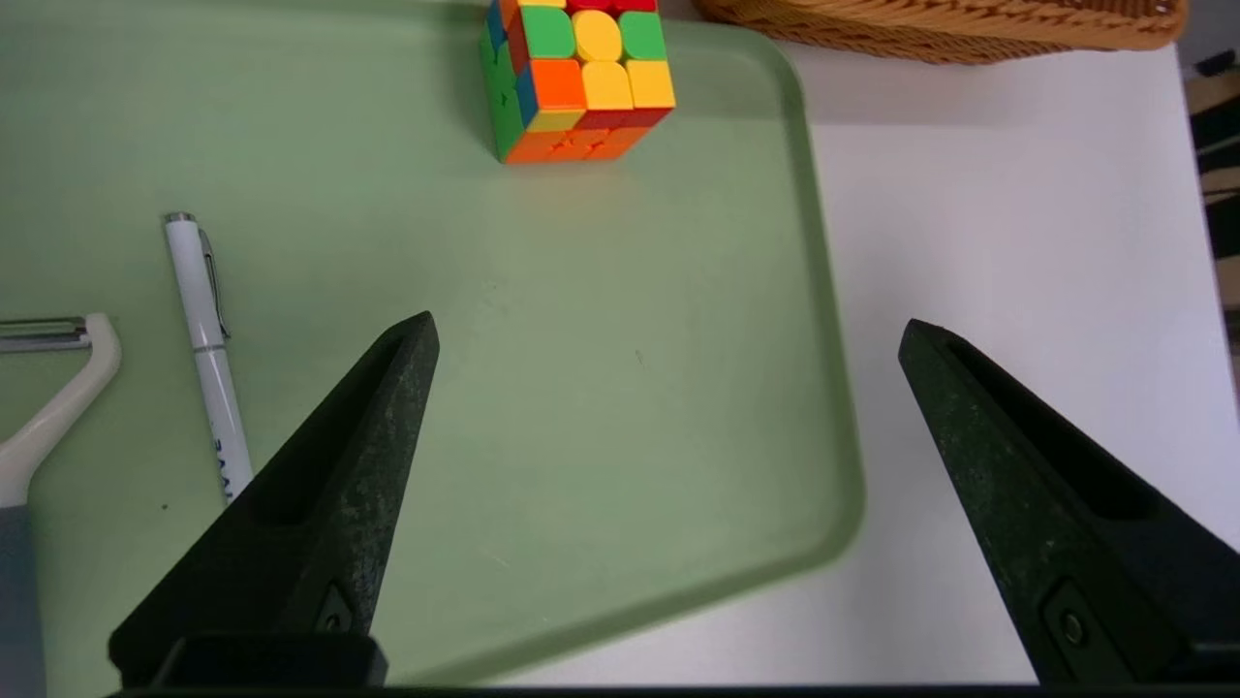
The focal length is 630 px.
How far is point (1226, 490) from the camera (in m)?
0.456
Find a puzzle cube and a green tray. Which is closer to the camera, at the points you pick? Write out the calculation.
Puzzle cube: pixel (574, 51), depth ≈ 22.2 cm
Green tray: pixel (635, 481), depth ≈ 27.4 cm
Depths: 22.2 < 27.4
Closer to the camera: puzzle cube
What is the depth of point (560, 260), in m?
0.270
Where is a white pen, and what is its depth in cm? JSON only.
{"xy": [187, 238], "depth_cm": 21.1}
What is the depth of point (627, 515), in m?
0.270
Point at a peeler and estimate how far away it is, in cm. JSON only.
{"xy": [62, 333], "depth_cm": 20.0}
